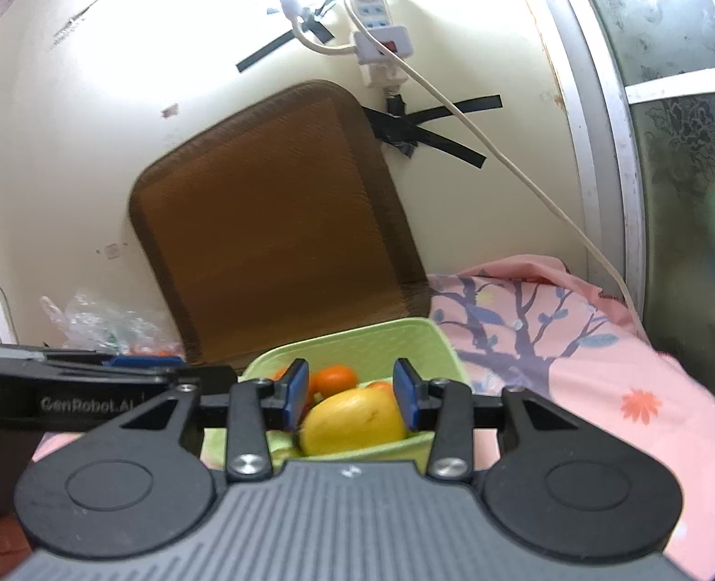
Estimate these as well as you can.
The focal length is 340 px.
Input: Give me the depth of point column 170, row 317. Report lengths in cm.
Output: 49.5 cm.
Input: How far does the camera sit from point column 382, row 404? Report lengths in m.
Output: 0.190 m.
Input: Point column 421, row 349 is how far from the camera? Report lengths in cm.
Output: 30.1 cm.
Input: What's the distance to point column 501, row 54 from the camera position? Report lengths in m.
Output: 0.351 m.
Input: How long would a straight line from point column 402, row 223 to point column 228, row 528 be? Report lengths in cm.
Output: 40.1 cm.
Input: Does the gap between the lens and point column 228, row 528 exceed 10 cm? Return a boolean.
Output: False
